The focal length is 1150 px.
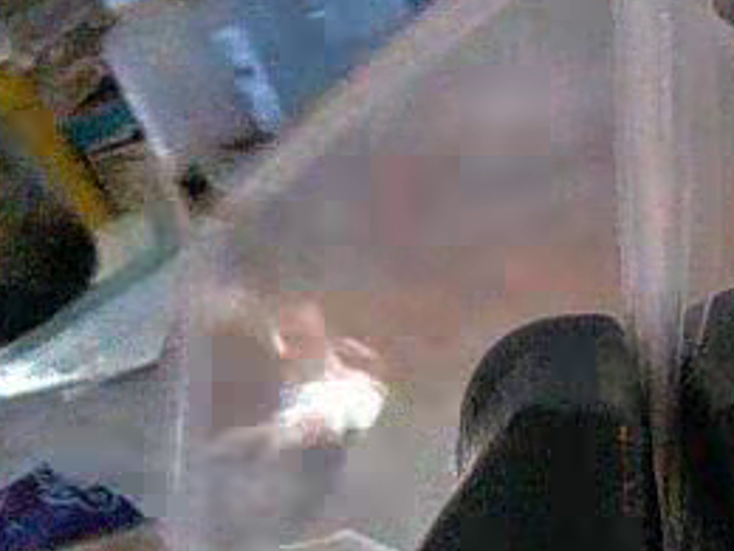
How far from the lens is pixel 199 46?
44.2 centimetres

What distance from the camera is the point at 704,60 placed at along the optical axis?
10.3 cm

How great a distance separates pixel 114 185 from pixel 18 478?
132 millimetres

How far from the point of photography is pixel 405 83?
15.9 centimetres

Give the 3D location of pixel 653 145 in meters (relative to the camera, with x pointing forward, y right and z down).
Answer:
(0.099, 0.025, -0.012)

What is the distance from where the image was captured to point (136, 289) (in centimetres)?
39.9

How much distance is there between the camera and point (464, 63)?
148 millimetres

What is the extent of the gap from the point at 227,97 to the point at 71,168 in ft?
0.248

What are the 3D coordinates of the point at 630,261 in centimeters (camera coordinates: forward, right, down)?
(9.7, 2.3, -0.1)

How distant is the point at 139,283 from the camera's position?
0.400 m

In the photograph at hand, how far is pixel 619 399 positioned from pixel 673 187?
2.7cm

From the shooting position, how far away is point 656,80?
0.101m

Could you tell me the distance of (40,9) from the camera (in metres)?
0.414

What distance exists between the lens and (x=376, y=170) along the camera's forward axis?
17.3 cm

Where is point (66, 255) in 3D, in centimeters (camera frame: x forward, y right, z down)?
(38.9, -9.6, -0.6)
